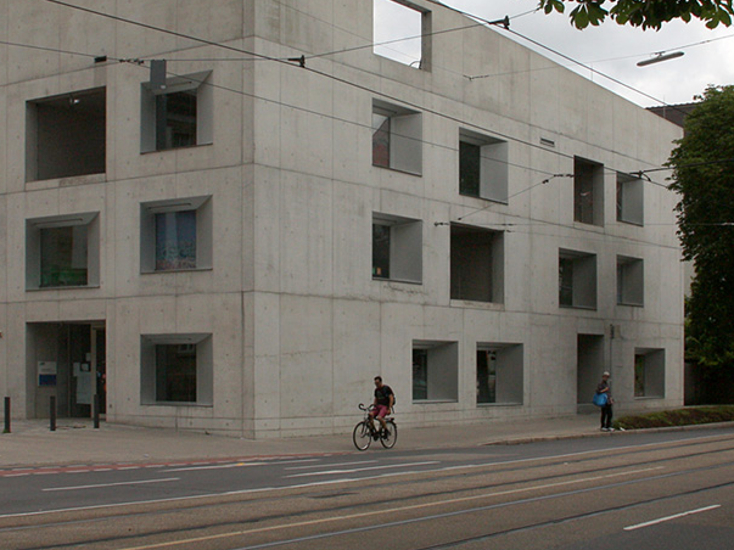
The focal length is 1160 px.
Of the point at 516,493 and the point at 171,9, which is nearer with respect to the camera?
the point at 516,493

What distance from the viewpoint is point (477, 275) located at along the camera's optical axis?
137ft

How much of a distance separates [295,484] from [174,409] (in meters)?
13.9

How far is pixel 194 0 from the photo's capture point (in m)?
30.8

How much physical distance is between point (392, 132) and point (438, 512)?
2275 cm

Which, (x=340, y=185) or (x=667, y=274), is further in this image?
(x=667, y=274)

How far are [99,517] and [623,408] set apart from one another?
126 feet

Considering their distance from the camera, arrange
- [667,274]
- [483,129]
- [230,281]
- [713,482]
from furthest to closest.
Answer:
1. [667,274]
2. [483,129]
3. [230,281]
4. [713,482]

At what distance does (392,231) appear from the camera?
36.1 metres

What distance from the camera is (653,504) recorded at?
15.2 metres

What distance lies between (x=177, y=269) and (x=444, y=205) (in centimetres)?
980

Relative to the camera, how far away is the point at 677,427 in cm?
4047

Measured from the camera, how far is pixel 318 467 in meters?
21.9

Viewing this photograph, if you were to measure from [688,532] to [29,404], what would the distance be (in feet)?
81.4

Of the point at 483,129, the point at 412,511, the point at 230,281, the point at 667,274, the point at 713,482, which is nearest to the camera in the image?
the point at 412,511

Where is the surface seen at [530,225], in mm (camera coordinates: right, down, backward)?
(5831, -1785, -42216)

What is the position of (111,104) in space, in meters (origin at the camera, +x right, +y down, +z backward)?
(-7.18, -4.80, -32.17)

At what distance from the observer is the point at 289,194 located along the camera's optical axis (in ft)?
102

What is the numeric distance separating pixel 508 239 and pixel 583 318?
22.6 feet

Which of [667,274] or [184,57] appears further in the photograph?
[667,274]

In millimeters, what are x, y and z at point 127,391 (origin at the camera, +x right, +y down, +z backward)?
(-6583, 3191, -31754)

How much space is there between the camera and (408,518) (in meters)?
13.3

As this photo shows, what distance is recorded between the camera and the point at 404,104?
3509cm
